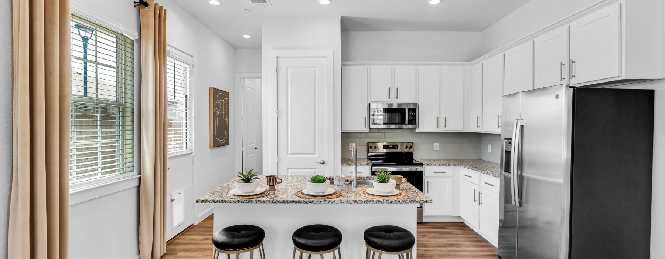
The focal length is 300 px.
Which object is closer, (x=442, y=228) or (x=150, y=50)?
(x=150, y=50)

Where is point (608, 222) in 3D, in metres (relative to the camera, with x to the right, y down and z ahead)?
(1.87, 0.63, 2.03)

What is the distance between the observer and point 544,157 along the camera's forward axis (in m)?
2.13

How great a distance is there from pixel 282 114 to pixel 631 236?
314 cm

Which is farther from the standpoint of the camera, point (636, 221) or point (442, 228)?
point (442, 228)

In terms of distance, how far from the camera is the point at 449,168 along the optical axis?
3.75 m

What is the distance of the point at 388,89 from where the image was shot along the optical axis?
3893 millimetres

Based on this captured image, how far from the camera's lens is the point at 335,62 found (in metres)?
3.54

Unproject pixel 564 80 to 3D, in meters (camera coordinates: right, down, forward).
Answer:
(1.84, -0.38, 2.38)

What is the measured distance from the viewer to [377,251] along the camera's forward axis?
5.89ft

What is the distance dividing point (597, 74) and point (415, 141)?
2340 millimetres

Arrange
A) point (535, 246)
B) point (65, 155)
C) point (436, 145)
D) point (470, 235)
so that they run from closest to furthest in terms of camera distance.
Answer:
point (65, 155)
point (535, 246)
point (470, 235)
point (436, 145)

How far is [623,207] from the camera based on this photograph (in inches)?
79.8

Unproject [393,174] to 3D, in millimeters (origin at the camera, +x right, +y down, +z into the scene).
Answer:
(767, 563, 3764)

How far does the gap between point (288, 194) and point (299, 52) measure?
197cm

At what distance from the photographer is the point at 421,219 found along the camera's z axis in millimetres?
3766

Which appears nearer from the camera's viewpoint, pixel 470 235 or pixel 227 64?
pixel 470 235

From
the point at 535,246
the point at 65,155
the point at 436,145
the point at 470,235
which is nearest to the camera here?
the point at 65,155

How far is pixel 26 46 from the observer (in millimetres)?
1593

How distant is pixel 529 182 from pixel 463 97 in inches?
72.2

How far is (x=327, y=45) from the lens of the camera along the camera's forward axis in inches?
139

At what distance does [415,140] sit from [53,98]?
379 cm

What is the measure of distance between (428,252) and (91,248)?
2.83 meters
